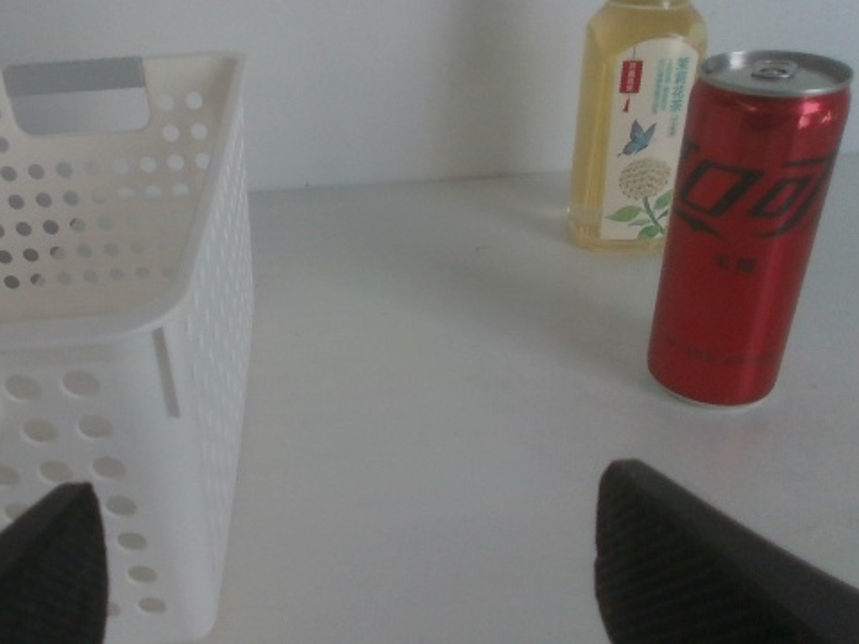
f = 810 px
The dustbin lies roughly 407 mm from the fingertips.
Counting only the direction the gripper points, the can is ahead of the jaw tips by 210 mm.
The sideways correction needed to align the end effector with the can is 154 mm to the right.
